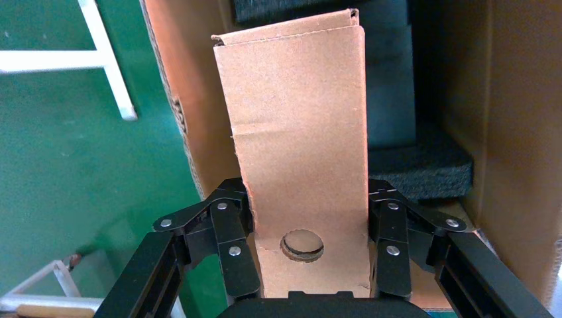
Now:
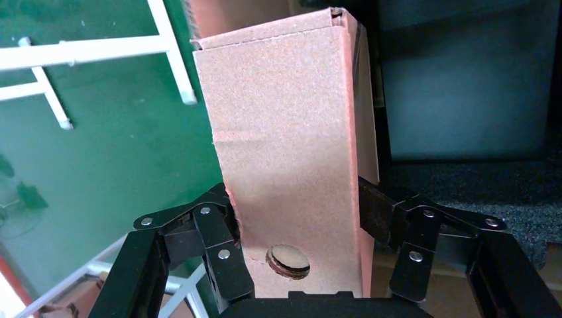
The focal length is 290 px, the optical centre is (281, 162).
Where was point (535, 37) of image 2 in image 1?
[389, 59]
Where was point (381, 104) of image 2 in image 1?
hidden
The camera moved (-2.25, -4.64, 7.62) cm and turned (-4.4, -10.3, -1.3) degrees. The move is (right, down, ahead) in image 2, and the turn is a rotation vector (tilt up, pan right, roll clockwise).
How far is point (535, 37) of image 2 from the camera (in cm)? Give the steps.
Same point in image 1: (389, 59)
Lens distortion: small
Without the rotation = (389, 59) rotated by (4.4, 10.3, 1.3) degrees = (461, 26)
Parallax in x = 461 - 535 = -74 px
Pixels from centre = 461 - 281 = 180 px
Depth = (focal length * move right - pixels from centre * move ahead) / parallax = (290 * (-2.25) - 180 * 7.62) / (-74) = (-652.5 - 1371.6) / (-74) = -2024.1 / (-74) = 27.4 cm
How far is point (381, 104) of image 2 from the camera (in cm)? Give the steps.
Same point in image 1: hidden, so can't triangulate
Estimated depth ~ 35.6 cm
